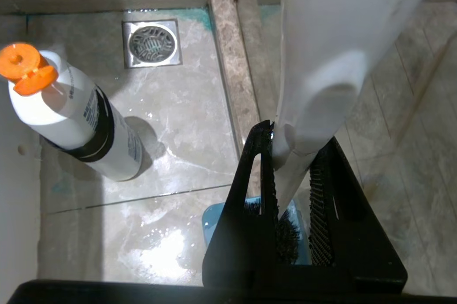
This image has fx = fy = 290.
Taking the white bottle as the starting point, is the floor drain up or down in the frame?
up

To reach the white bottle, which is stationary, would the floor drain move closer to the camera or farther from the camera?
closer

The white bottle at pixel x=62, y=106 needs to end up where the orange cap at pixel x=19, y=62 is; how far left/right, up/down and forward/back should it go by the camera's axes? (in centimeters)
1.5 to the left, 3.0 up, 2.6 back

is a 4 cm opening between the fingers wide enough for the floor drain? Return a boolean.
false

